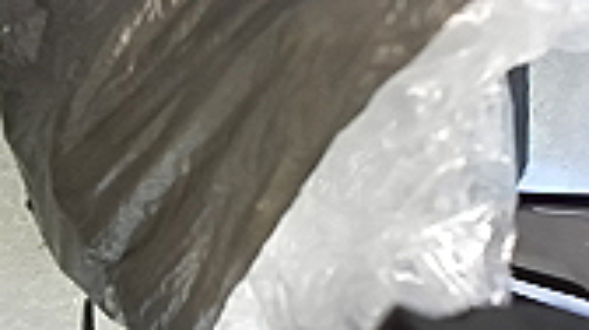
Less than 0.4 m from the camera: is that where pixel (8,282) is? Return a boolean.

False

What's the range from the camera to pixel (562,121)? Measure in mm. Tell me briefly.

The z-distance from the camera to pixel (562,121) is 1027 mm.

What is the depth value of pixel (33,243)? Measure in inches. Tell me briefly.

Seen from the camera, pixel (33,243) lies at a depth of 24.2 in.

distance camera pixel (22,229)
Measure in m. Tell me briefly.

Measured from the camera, pixel (22,229) is 0.606 m away.

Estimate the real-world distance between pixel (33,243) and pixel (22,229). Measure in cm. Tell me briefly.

The estimated distance from pixel (22,229) to pixel (33,243) is 3.3 cm.

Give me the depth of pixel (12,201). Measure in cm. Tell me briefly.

In this image, the depth of pixel (12,201) is roughly 59.3 cm.

